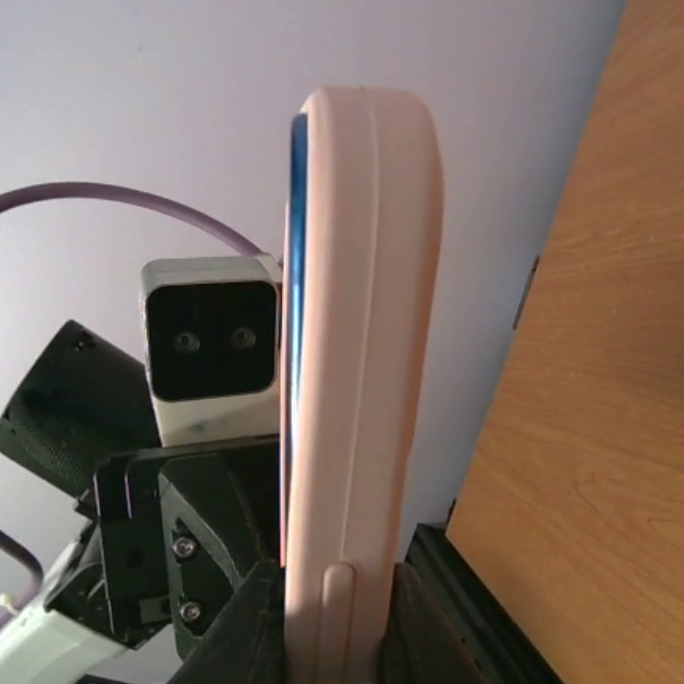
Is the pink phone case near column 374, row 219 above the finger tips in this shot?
yes
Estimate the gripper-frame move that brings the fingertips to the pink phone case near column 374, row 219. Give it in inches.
right: 0.1, up: 2.3, back: 0.4
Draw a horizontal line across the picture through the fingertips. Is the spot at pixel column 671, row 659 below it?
yes
